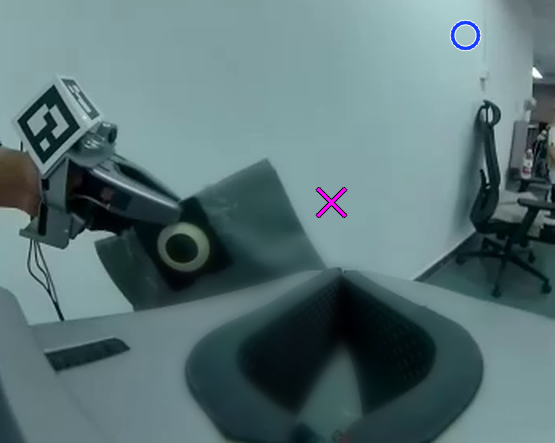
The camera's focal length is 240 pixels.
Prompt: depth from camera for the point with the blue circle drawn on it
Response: 78.1 centimeters

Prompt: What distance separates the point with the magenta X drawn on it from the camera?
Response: 83.1 centimeters

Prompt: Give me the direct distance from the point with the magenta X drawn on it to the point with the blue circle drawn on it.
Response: 122.8 centimeters

